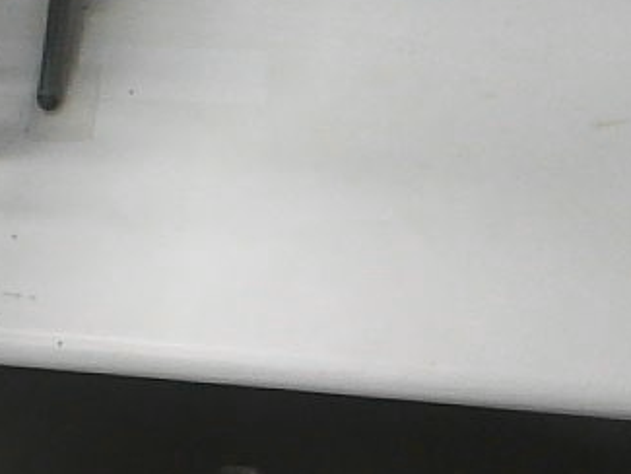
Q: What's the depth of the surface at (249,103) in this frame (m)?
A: approximately 0.429 metres
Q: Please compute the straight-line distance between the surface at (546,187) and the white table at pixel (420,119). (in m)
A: approximately 0.060 metres
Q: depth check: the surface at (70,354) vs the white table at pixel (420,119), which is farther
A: the white table at pixel (420,119)
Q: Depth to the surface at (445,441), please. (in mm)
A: approximately 1139 millimetres
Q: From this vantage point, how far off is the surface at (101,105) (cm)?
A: approximately 42.4 centimetres
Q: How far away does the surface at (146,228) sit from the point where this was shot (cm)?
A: approximately 39.8 centimetres
